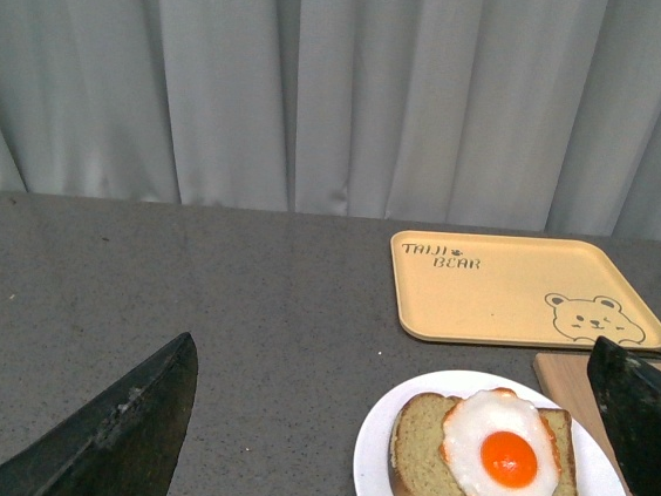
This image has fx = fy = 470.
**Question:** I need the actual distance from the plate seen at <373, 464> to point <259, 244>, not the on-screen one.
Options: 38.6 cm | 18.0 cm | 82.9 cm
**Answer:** 38.6 cm

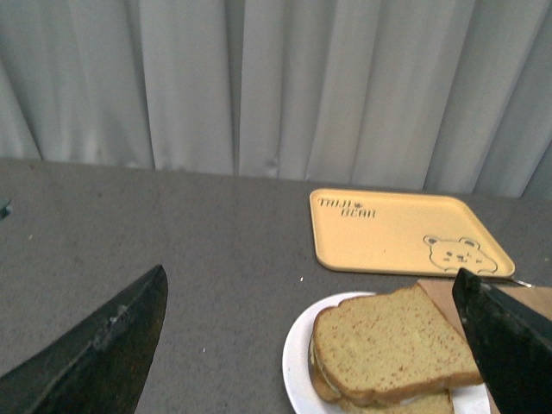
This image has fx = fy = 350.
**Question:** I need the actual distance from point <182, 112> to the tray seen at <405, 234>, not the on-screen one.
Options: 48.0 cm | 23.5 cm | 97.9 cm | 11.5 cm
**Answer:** 48.0 cm

